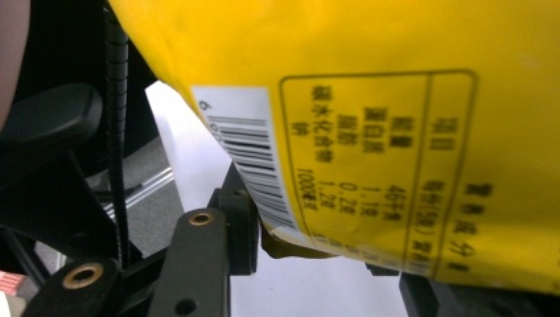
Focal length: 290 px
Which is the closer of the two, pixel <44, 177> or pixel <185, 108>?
pixel <44, 177>
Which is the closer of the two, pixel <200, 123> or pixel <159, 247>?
pixel <200, 123>
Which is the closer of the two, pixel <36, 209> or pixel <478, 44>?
pixel <478, 44>
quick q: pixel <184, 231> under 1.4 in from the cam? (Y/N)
N
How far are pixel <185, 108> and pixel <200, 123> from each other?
about 1.6 in
